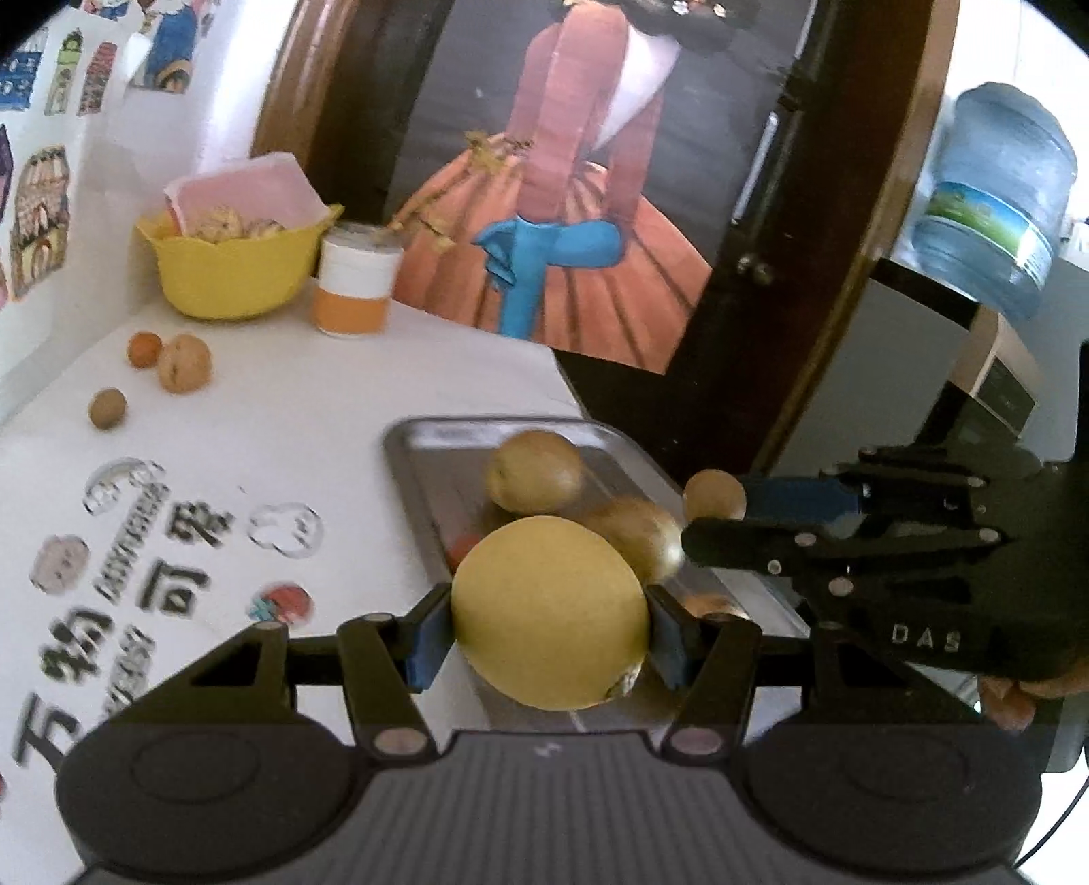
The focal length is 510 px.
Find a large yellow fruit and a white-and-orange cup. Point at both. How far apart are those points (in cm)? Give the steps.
Large yellow fruit: at (550, 610), depth ~ 12.4 cm
White-and-orange cup: at (361, 256), depth ~ 41.0 cm
Gap in the image plane ~ 29.0 cm
Depth gap = 41.0 - 12.4 = 28.6 cm
Distance = sqrt(gap in the image plane**2 + depth gap**2) = sqrt(29.0**2 + 28.6**2) = 40.7 cm
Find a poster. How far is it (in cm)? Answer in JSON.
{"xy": [576, 158], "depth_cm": 70.5}
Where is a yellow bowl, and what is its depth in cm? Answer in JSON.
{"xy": [236, 278], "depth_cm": 36.0}
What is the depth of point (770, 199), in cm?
80.0
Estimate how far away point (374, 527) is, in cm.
26.6
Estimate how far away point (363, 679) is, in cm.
7.7
